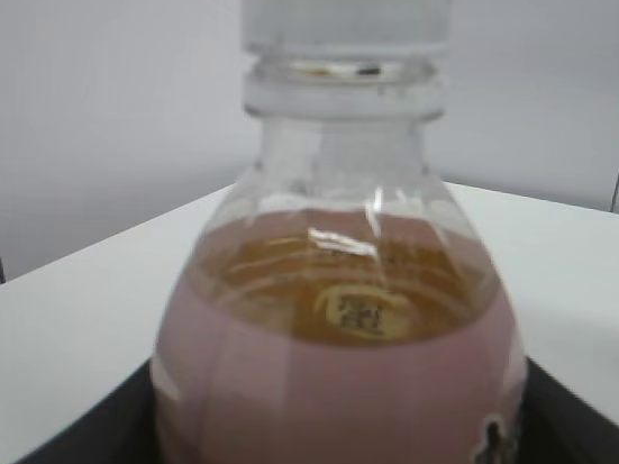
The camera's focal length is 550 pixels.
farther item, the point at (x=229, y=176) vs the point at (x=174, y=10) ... The point at (x=229, y=176)
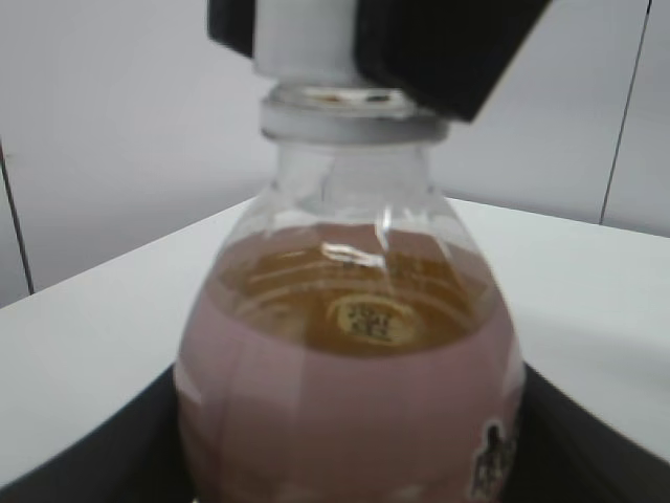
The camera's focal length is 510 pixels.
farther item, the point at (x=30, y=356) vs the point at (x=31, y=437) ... The point at (x=30, y=356)
